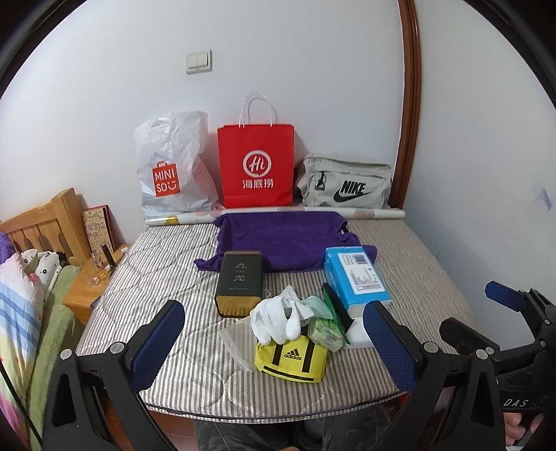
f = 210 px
Q1. How far does the camera sit from the spot at column 285, row 139? Measure in cm. Leave out the unit.
A1. 58.2

Q2. The spot at column 385, row 226: more than 30 centimetres from the lens or not? Reply YES or NO.
A2. YES

Q3. Give me the depth of the spot at column 167, row 144. Measure in cm. Leave out the unit.
A3. 50.7

Q4. Work out how far the spot at column 238, row 195 is from the camera's viewpoint. Measure in cm. Leave out the unit.
A4. 66.9

Q5. So how far away from us is the spot at column 440, row 194 in this picture? Measure in cm. Leave out the unit.
A5. 59.1

Q6. Say the depth of the spot at column 92, row 259. Measure in cm. Leave out the unit.
A6. 69.2

Q7. Estimate depth: the spot at column 234, row 231. Measure in cm. Leave out the unit.
A7. 57.6

